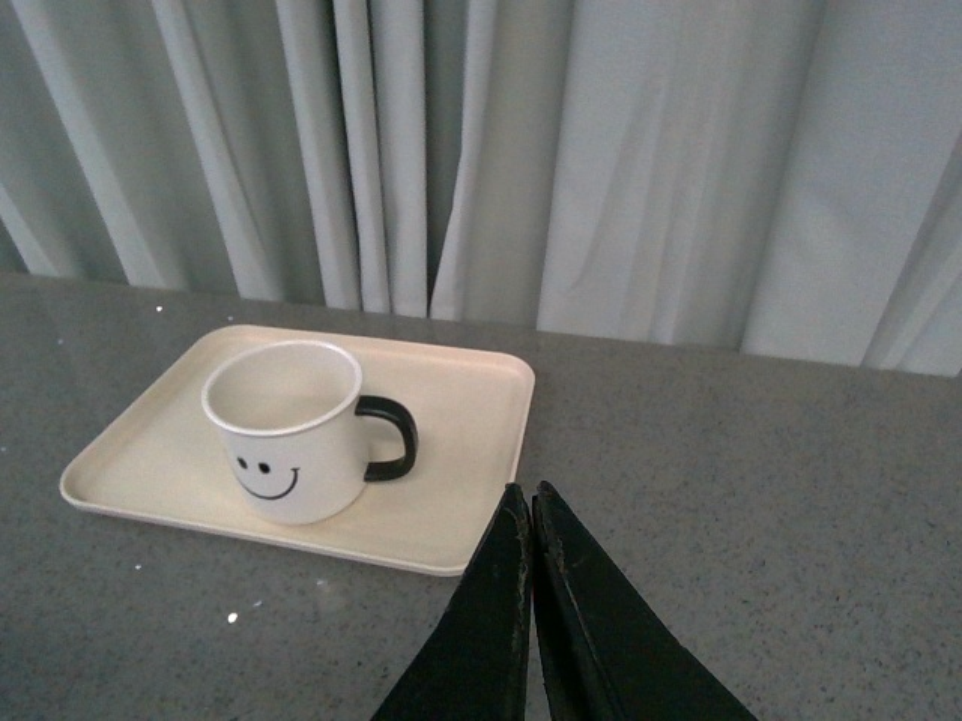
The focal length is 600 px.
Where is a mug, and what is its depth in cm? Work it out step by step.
Pixel: (286, 404)
Edges: (272, 344), (351, 502)
Size in the image = √((351 - 272)² + (502 - 344)²) = 177 px
True size ≈ 11.8 cm
Distance from the camera = focal length × true size / size in the image = 600 × 11.8 / 177 = 40.0 cm
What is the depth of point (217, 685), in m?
0.302
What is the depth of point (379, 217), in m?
0.548
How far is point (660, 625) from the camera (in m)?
0.068
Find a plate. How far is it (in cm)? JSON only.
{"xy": [155, 469], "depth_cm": 42.7}
